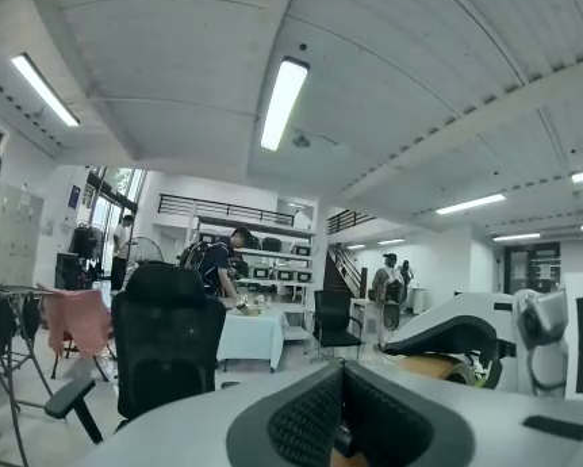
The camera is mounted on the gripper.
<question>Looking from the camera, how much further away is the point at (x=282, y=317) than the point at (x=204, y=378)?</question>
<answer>1.55 m</answer>
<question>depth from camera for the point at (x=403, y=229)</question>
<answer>4.56 m</answer>
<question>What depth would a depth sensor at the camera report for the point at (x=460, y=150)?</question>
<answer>1.95 m</answer>
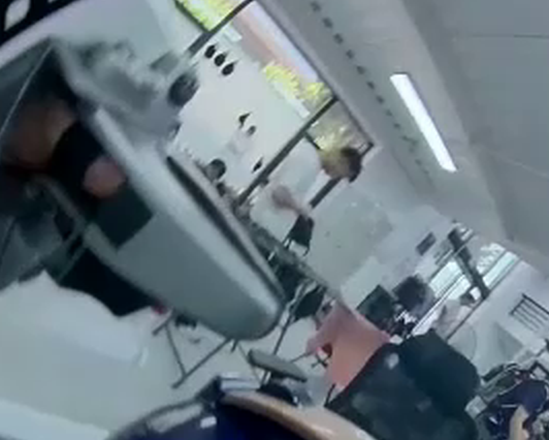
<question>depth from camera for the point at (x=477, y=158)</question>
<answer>2.69 m</answer>
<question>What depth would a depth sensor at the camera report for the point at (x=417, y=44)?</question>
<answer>2.32 m</answer>
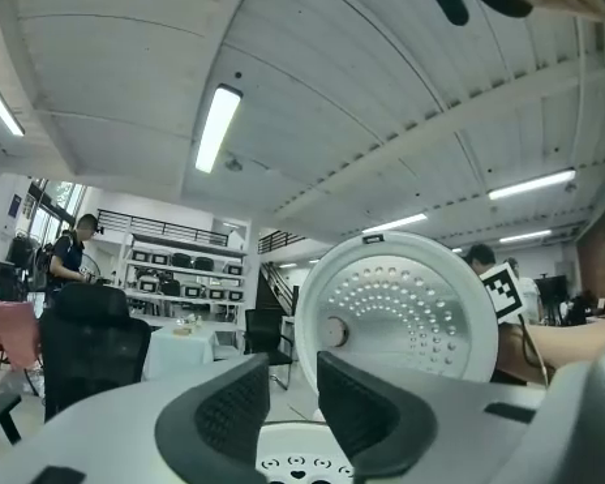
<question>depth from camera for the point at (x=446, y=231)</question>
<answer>4.30 m</answer>
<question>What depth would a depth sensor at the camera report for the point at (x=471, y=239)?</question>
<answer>4.25 m</answer>
